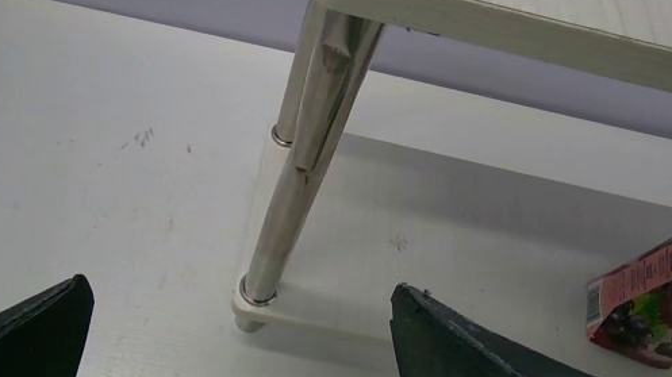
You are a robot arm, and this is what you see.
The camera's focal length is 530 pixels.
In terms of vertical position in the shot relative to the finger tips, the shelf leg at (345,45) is further up.
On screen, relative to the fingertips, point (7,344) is lower.
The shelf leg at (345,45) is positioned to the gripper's right.
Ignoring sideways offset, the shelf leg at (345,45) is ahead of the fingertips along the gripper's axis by 0.096 meters.
